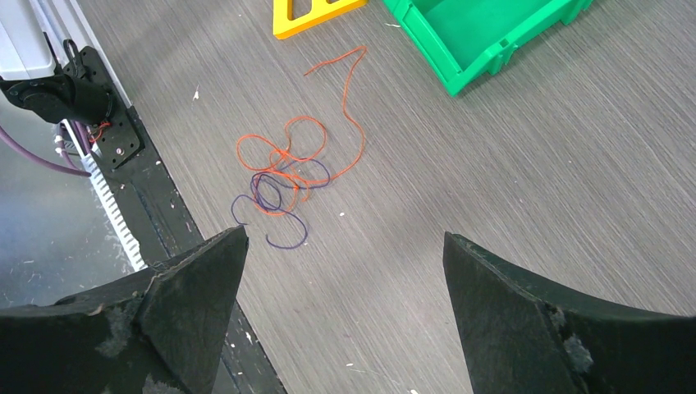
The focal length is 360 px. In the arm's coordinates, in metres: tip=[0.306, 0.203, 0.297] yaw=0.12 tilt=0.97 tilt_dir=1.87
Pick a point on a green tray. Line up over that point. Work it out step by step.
Green tray: pixel (467, 33)
Spot straight below the gripper: (407, 227)
Error right in the picture ≈ 0.074 m
Error up in the picture ≈ 0.226 m
Picture right, in the arm's axes = (cos(yaw), sin(yaw)) = (cos(0.12), sin(0.12)) = (0.993, 0.120)
Picture up, in the arm's axes = (-sin(yaw), cos(yaw)) = (-0.120, 0.993)
Move = error right × picture right + error up × picture up = 0.074 × (0.993, 0.120) + 0.226 × (-0.120, 0.993) = (0.046, 0.233) m
Target = tip + move = (0.306, 0.203) + (0.046, 0.233) = (0.352, 0.436) m
Distance to move = √(0.046² + 0.233²) = 0.237 m
Lined up to begin with (within 0.02 m)? 0.237 ≥ 0.02, so no
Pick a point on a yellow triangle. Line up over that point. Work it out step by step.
Yellow triangle: pixel (288, 26)
Spot straight below the gripper: (407, 227)
Error right in the picture ≈ -0.147 m
Error up in the picture ≈ 0.258 m
Picture right, in the arm's axes = (cos(yaw), sin(yaw)) = (cos(0.12), sin(0.12)) = (0.993, 0.120)
Picture up, in the arm's axes = (-sin(yaw), cos(yaw)) = (-0.120, 0.993)
Move = error right × picture right + error up × picture up = -0.147 × (0.993, 0.120) + 0.258 × (-0.120, 0.993) = (-0.177, 0.239) m
Target = tip + move = (0.306, 0.203) + (-0.177, 0.239) = (0.129, 0.442) m
Distance to move = √((-0.177)² + 0.239²) = 0.297 m
Lined up to begin with (within 0.02 m)? 0.297 ≥ 0.02, so no
